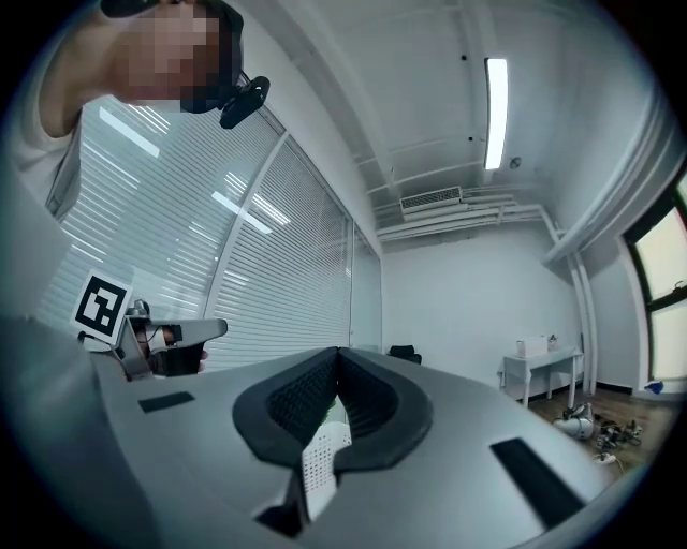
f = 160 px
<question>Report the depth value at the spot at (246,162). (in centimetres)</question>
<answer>The depth is 64.7 centimetres.</answer>
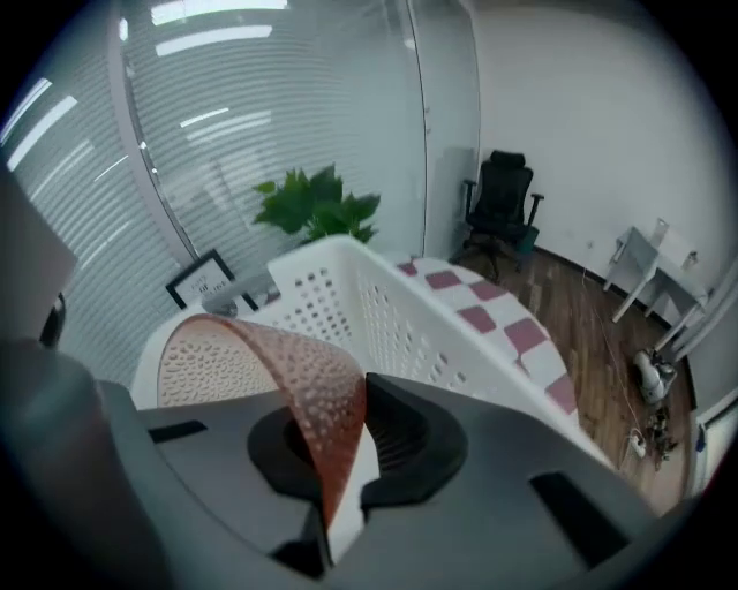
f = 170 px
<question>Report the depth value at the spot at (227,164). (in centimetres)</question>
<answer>The depth is 30.5 centimetres.</answer>
